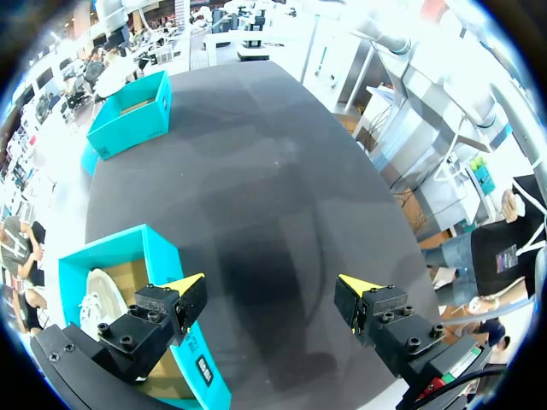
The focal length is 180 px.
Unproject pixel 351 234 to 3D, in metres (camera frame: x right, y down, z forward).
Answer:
(0.201, 0.064, 0.423)

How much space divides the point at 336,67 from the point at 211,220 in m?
3.403

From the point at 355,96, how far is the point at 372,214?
2035 mm

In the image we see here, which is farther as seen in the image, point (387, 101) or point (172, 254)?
point (387, 101)

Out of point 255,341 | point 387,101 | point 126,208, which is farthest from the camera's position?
point 387,101

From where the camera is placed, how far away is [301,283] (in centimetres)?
36.0

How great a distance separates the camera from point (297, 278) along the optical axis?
364 mm

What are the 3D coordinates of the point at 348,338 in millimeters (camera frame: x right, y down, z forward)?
(173, 294, 306)

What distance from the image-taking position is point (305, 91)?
2.379ft

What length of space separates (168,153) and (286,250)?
1.465ft

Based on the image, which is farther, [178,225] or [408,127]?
[408,127]

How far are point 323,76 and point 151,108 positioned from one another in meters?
3.284

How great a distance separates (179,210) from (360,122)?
151.7cm

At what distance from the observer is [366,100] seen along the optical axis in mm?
1861

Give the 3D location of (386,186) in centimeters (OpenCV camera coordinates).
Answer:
(38.2, -7.5, 51.3)

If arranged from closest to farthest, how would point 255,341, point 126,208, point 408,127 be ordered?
1. point 255,341
2. point 126,208
3. point 408,127

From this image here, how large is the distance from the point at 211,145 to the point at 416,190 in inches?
48.64

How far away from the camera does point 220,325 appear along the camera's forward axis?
300 mm

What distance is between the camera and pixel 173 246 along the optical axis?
33.6cm

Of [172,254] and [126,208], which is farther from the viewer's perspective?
[126,208]

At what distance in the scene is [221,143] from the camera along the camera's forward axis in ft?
1.669

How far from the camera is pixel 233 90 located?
0.669m

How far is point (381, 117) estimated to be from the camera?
3.296ft
